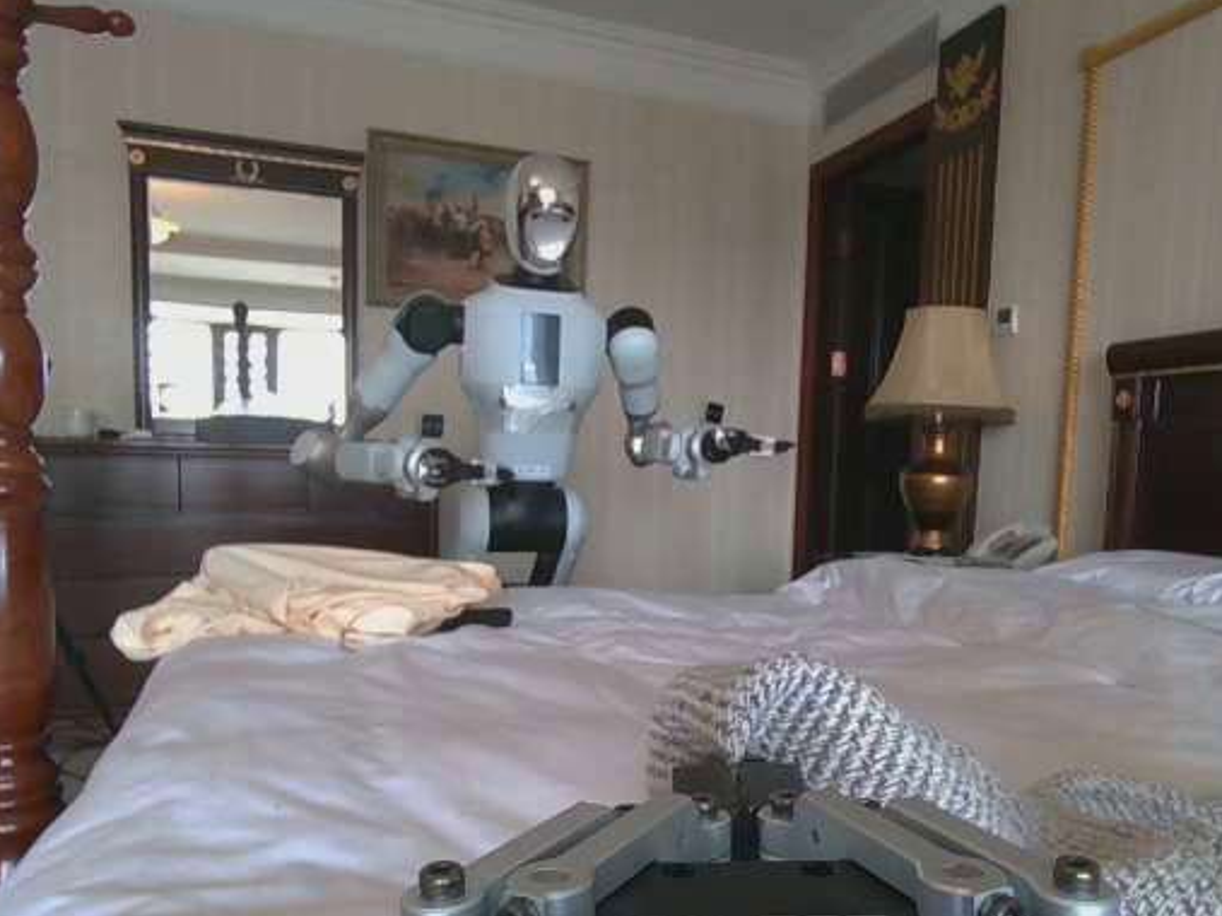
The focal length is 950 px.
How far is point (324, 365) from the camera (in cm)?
330.6
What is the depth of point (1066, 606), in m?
1.319
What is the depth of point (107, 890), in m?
0.496
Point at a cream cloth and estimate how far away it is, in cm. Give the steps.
Pixel: (343, 596)
Endpoints: (155, 604), (500, 584)
Span in the image = √((500 - 155)² + (604 - 584)²) = 346 px
True span ≈ 47.0 cm
Depth = focal length × true span / span in the image = 950 × 47.0 / 346 = 129.0 cm
